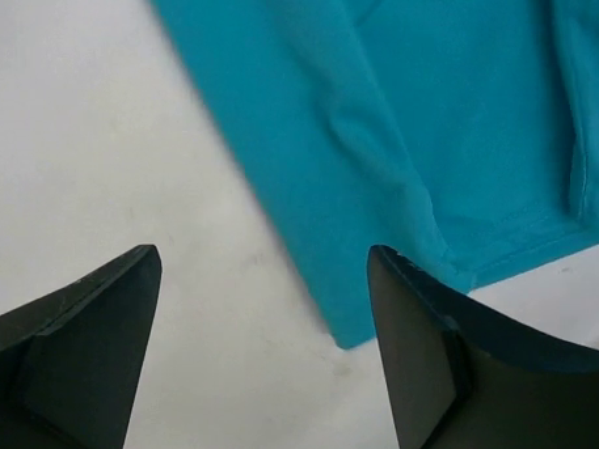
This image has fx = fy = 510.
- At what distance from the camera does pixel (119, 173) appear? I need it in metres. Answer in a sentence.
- The picture puts pixel (119, 173) at a depth of 0.241 metres.
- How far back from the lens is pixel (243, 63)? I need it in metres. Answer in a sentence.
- Pixel (243, 63) is at a depth of 0.223 metres.
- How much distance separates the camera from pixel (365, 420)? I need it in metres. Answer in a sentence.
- The z-distance from the camera to pixel (365, 420) is 0.298 metres.
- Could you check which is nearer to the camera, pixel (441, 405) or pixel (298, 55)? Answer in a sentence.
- Of pixel (298, 55) and pixel (441, 405), the one nearer the lens is pixel (441, 405).
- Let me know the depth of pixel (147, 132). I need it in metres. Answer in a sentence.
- The estimated depth of pixel (147, 132) from the camera is 0.235 metres.
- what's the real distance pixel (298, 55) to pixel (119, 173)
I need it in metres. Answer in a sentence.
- In the real scene, pixel (298, 55) and pixel (119, 173) are separated by 0.101 metres, point to point.
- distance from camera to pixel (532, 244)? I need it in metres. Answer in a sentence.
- The depth of pixel (532, 244) is 0.256 metres.
